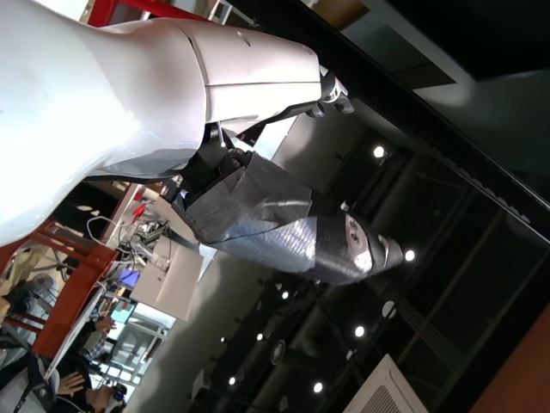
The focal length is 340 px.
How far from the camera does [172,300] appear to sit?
5.702 ft

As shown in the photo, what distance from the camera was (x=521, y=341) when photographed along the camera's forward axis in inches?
22.37

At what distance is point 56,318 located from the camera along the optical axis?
1.265m

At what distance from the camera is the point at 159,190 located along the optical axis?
1.567m

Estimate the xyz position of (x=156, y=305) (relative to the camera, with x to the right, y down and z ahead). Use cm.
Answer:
(-61.8, 48.3, 167.6)

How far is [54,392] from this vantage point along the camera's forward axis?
177.2 centimetres

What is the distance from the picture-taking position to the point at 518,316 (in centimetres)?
58.1

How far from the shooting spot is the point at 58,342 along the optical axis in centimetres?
128.4

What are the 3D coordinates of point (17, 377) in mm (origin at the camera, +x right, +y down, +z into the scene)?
(-1280, 824, 1642)

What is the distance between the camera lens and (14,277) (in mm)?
1314

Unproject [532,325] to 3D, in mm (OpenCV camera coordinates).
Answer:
(416, 197, 562)

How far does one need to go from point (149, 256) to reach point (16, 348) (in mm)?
874

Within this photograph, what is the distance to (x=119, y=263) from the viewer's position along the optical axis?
5.178 feet
